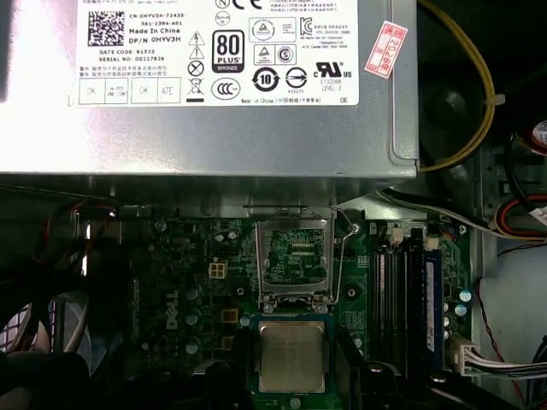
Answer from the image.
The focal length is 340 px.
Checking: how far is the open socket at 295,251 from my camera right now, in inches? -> 9.1 in
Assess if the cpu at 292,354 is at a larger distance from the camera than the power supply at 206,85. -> Yes
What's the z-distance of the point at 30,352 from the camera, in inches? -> 5.2 in
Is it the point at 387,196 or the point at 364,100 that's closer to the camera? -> The point at 364,100
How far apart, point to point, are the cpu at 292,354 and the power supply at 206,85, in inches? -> 4.7 in
